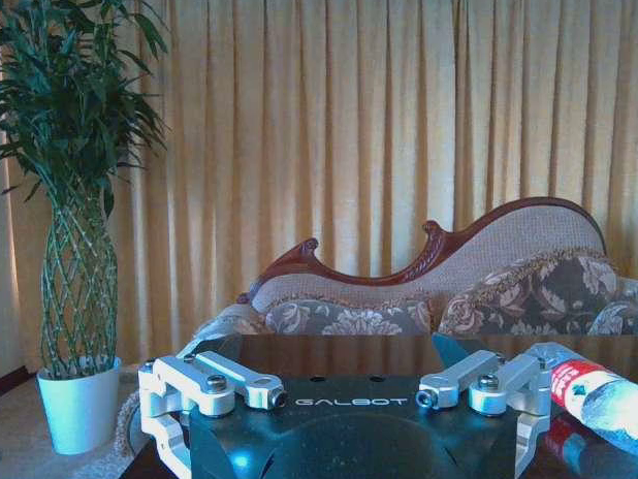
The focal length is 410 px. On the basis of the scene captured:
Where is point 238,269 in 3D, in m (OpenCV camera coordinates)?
(-0.488, 0.185, 2.471)

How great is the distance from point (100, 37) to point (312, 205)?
1.315 meters

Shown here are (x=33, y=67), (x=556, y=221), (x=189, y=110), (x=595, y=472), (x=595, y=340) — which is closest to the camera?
(x=595, y=472)

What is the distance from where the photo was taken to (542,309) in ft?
5.208

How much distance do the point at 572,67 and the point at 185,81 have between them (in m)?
2.267

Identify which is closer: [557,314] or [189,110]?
[557,314]

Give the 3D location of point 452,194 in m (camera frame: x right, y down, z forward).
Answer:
(0.769, -0.259, 2.341)

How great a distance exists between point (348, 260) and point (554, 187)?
132.2 centimetres

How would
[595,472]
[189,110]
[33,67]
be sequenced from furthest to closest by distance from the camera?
[189,110], [33,67], [595,472]

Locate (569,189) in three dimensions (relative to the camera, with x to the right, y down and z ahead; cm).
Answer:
(149.7, -30.0, 241.9)

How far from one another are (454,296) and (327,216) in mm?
970

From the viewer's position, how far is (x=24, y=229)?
94.49 inches

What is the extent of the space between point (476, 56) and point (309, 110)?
1.021 meters

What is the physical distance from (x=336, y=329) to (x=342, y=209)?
985mm

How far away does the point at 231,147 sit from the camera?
2.402m

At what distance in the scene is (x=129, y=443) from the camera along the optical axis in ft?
3.284

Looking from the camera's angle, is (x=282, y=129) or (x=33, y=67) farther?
(x=282, y=129)

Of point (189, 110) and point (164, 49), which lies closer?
point (164, 49)

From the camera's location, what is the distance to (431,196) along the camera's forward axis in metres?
2.395

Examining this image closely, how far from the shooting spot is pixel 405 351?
2.112 feet

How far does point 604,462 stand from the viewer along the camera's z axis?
1.178 ft

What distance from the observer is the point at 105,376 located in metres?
1.766

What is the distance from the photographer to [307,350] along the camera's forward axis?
650mm
